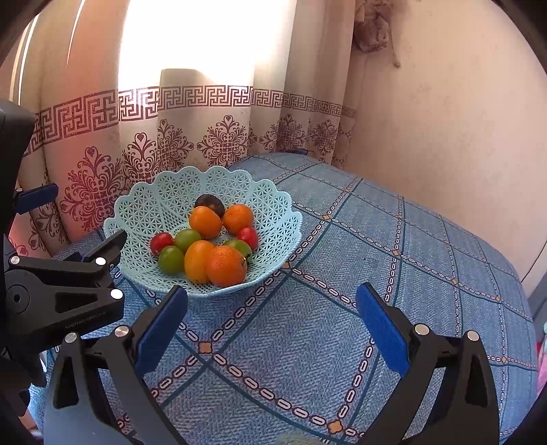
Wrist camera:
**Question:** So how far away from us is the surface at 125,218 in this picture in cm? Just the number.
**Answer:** 20.4

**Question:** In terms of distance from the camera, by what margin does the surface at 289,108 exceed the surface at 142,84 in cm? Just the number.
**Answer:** 39.0

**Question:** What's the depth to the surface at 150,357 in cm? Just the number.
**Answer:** 6.1

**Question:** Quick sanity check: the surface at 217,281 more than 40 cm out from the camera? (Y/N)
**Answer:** N

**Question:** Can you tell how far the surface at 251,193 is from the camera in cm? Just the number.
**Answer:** 29.3

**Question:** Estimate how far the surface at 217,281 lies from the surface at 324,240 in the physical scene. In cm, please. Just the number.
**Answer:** 17.0

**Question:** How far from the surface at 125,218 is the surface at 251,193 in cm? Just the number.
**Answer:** 17.2

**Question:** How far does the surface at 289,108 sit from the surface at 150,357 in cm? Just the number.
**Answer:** 68.9

